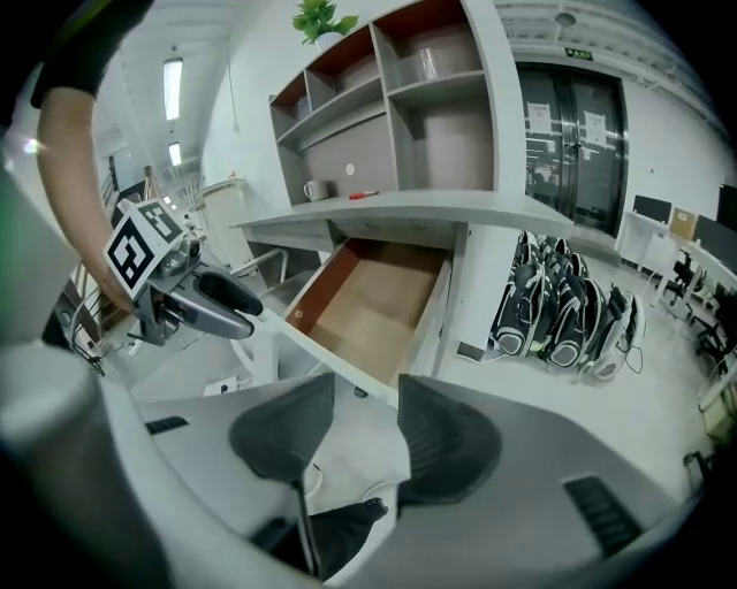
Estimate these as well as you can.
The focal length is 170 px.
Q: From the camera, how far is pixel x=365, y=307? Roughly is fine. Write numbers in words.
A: twenty-six centimetres
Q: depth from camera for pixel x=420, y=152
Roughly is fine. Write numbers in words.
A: forty-five centimetres
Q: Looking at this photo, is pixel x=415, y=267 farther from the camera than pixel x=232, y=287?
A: yes
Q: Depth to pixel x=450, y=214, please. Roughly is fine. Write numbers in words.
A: twelve centimetres
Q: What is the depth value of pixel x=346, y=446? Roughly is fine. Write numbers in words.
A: fifty centimetres
